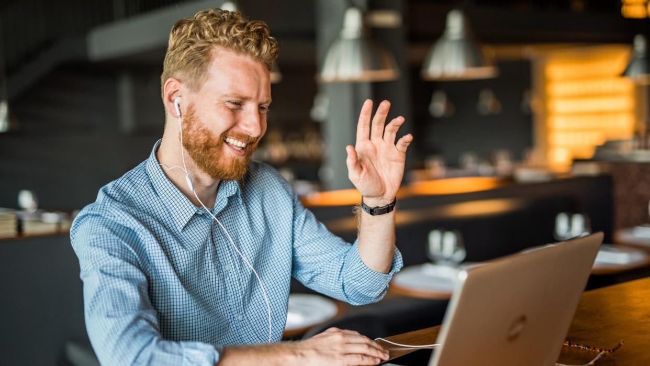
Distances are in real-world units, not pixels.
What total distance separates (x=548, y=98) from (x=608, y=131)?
4.53 feet

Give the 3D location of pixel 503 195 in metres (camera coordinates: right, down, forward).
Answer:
(1.32, 0.09, 4.76)

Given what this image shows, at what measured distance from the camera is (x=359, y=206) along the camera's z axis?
1.64 m

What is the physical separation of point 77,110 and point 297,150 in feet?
11.9

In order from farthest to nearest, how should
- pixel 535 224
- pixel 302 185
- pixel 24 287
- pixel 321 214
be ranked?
pixel 302 185 > pixel 535 224 > pixel 321 214 > pixel 24 287

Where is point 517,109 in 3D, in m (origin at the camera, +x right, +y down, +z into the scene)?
(3.57, -1.36, 11.92)

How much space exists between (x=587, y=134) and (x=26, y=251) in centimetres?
985

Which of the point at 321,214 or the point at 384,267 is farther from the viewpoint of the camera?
the point at 321,214

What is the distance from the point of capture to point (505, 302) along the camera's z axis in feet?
3.18

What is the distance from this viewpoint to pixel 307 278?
1796 millimetres

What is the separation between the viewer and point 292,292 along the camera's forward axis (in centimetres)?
360

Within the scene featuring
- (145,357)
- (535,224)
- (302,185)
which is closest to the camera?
(145,357)

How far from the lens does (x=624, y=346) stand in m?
1.37

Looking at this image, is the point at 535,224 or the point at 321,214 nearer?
the point at 321,214

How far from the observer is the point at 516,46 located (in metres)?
9.79

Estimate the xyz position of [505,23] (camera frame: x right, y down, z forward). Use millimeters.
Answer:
(2172, -1923, 7742)

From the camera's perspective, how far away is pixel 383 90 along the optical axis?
5480 millimetres

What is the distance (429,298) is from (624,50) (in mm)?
8056

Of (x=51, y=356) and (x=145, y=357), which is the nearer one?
(x=145, y=357)

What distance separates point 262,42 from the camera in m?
1.56

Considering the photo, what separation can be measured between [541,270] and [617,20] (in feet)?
28.3

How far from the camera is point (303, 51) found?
331 inches

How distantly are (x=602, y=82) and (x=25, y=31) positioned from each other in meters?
8.82
